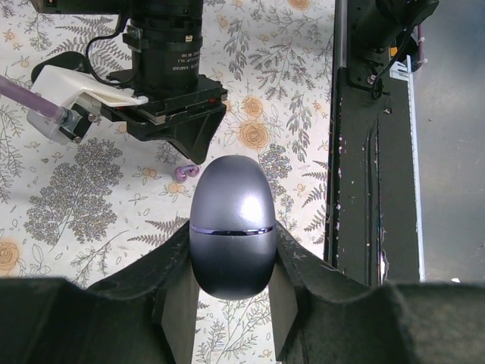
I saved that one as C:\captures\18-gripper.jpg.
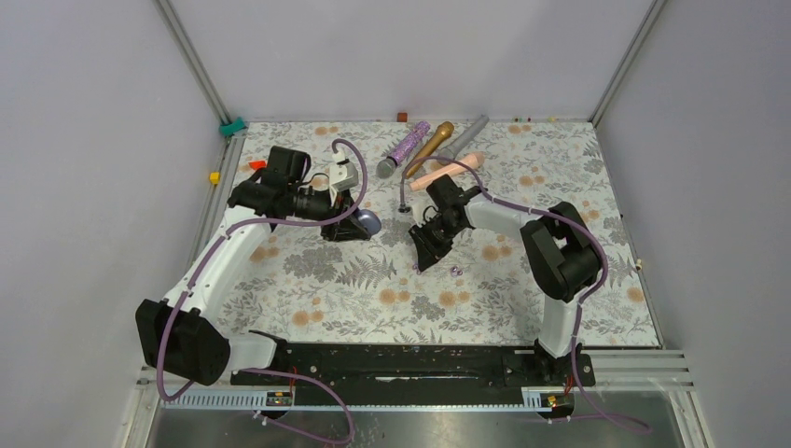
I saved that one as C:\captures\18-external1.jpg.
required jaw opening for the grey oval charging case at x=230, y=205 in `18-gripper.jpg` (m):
0.027
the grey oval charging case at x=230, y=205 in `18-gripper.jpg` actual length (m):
0.046
